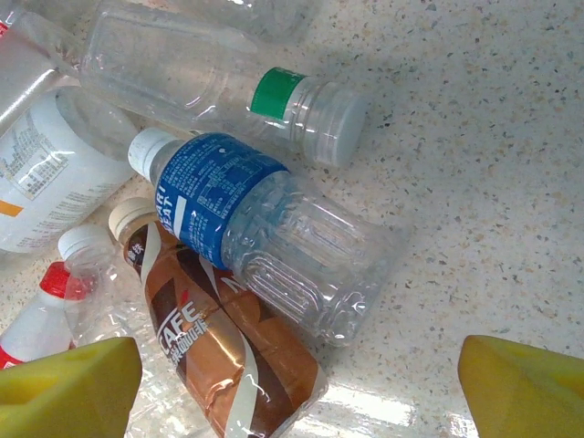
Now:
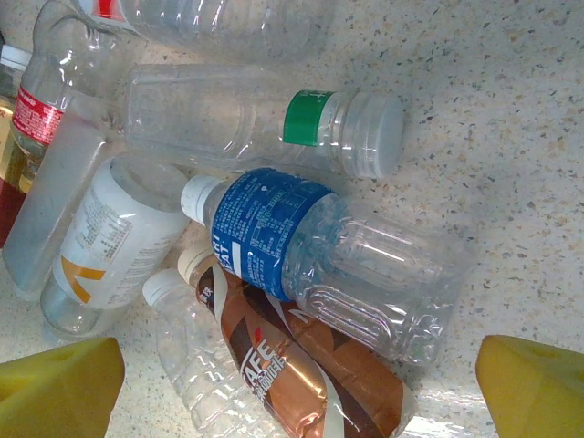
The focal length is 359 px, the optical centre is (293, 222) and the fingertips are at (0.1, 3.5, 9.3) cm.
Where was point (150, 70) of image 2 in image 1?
[123, 7]
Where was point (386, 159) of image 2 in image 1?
[343, 150]
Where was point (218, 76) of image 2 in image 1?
[197, 30]
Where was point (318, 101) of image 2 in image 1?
[292, 80]
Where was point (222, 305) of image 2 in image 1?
[151, 264]
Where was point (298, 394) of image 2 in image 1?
[215, 360]
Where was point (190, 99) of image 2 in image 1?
[161, 47]
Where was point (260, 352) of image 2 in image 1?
[184, 314]
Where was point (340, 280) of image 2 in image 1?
[281, 249]
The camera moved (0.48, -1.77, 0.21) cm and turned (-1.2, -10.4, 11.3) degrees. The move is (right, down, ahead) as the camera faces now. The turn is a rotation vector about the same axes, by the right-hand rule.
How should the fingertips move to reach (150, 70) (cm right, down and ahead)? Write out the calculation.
Same point in image 1: (123, 7)
Lens distortion: small
Without the rotation = (123, 7) rotated by (1.2, 10.4, -11.3) degrees = (159, 42)
Shift in y = 42 - 70 = -28 px
Pixels from centre = 42 - 222 = -180 px
Depth = (focal length · move down - pixels from centre · move ahead) / shift = (359 · (-1.77) - (-180) · 0.21) / (-28) = (-635.43 - (-37.8)) / (-28) = -597.63 / (-28) = 21.3 cm
Right of the camera = (x - centre x) · depth / focal length = (150 - 293) · 21.3 / 359 = -8.5 cm
Down from the camera = (y - centre y) · depth / focal length = (70 - 222) · 21.3 / 359 = -9.0 cm
From the fingertips = (right, down, depth) - fingertips = (-8.5, -9.0, 21.3) - (0.1, 3.5, 9.3) = (-8.6, -12.5, 12.0) cm
Between the fingers? no
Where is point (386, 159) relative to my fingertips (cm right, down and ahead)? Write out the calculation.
Same point in image 1: (343, 150)
Lens distortion: small
Without the rotation = (343, 150) rotated by (1.2, 10.4, -11.3) degrees = (395, 124)
Shift in y = 124 - 159 = -35 px
Pixels from centre = 124 - 222 = -98 px
Depth = (focal length · move down - pixels from centre · move ahead) / shift = (359 · (-1.77) - (-98) · 0.21) / (-35) = (-635.43 - (-20.58)) / (-35) = -614.85 / (-35) = 17.6 cm
Right of the camera = (x - centre x) · depth / focal length = (386 - 293) · 17.6 / 359 = 4.6 cm
Down from the camera = (y - centre y) · depth / focal length = (159 - 222) · 17.6 / 359 = -3.1 cm
From the fingertips = (right, down, depth) - fingertips = (4.6, -3.1, 17.6) - (0.1, 3.5, 9.3) = (4.5, -6.6, 8.3) cm
Between the fingers? no
